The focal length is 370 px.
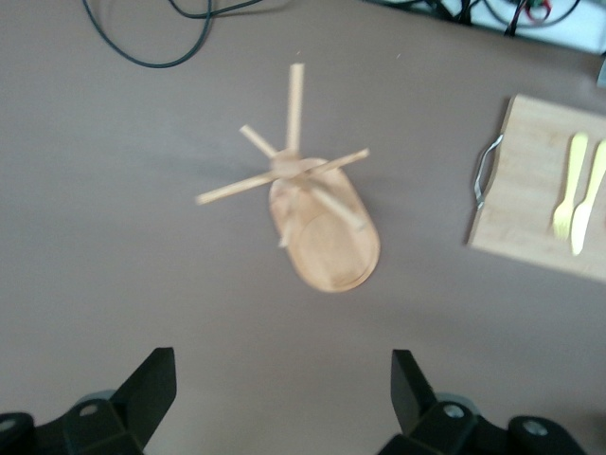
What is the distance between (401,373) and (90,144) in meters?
0.62

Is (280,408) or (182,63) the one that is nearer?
(182,63)

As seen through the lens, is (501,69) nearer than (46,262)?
Yes

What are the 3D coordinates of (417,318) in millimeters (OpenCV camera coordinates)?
(181, 141, 597)

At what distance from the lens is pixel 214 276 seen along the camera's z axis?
599 mm

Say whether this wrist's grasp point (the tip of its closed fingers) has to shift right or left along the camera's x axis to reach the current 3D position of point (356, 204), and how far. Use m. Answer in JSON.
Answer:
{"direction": "right", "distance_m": 0.089}

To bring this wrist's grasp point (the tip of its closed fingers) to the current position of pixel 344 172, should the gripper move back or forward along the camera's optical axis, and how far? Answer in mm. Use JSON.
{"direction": "forward", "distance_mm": 417}

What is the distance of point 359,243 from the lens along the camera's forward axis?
1.904 feet

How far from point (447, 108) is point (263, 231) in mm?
348

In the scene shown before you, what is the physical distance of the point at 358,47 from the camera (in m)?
0.57

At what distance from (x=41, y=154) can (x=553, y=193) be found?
0.81m

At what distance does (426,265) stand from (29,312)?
662 mm

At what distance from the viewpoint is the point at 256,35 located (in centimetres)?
56.9

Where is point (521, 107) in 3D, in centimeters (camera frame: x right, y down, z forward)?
(32.7, -18.8, 55.3)

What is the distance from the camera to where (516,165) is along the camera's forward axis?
55.9 centimetres

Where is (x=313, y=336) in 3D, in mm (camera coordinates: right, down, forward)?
(13, 173, 603)

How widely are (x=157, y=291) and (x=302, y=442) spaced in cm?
35.1

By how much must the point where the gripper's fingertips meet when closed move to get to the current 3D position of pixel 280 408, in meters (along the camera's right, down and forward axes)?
(-0.032, 0.234, 0.449)

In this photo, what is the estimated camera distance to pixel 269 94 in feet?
1.89

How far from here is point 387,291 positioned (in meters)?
0.59

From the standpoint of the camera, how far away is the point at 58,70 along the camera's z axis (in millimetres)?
579

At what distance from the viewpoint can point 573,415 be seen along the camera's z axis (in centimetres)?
60.3

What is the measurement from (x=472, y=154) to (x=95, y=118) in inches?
23.76

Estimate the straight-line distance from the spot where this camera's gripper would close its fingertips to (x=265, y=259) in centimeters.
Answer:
43.5

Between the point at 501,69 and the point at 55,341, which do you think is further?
the point at 55,341
